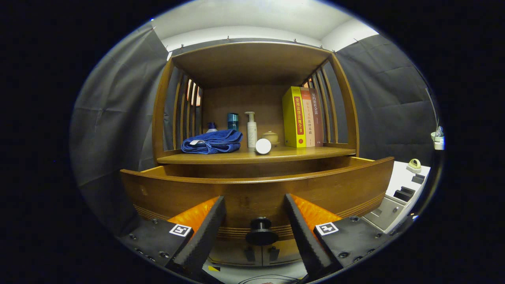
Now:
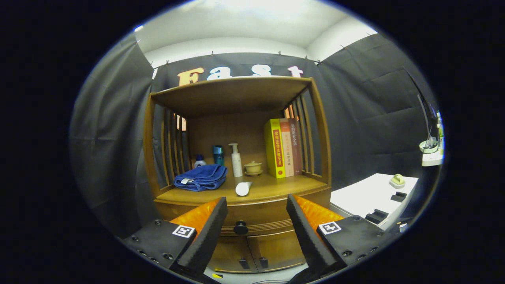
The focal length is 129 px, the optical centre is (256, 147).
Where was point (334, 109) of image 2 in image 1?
hidden
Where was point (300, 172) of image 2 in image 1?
[322, 143]
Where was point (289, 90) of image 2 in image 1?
[309, 61]
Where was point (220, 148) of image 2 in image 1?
[235, 115]
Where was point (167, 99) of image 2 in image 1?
[185, 61]
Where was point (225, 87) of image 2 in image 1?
[246, 51]
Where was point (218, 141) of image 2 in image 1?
[234, 109]
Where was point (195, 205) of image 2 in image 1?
[203, 163]
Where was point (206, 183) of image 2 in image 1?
[220, 143]
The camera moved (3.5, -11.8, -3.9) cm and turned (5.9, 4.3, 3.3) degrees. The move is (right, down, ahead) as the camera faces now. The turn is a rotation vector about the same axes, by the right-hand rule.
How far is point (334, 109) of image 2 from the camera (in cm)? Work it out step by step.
Match in image 1: hidden, so can't triangulate
Depth ≈ 142.0 cm
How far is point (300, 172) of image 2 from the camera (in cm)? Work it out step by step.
Match in image 1: (322, 143)
Lens distortion: too large to triangulate
Depth ≈ 57.2 cm
